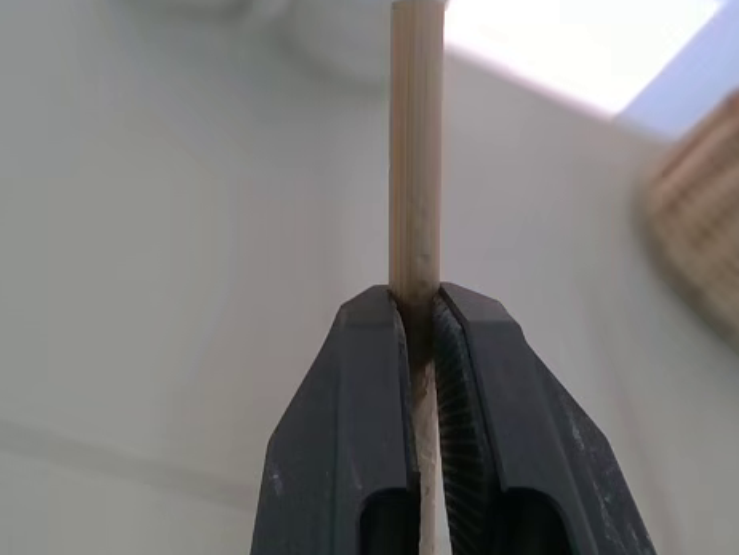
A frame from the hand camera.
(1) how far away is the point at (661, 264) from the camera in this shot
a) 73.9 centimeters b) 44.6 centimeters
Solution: b)
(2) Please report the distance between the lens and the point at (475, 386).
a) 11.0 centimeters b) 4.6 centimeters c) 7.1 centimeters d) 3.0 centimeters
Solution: c)
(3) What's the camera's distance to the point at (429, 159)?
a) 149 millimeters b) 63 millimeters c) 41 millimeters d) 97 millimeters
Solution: d)
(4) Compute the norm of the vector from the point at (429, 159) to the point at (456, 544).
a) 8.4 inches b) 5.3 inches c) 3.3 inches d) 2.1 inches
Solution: d)
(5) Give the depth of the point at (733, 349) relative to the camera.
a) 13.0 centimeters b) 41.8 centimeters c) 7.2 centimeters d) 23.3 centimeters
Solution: b)
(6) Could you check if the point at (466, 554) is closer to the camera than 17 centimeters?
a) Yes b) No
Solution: a)
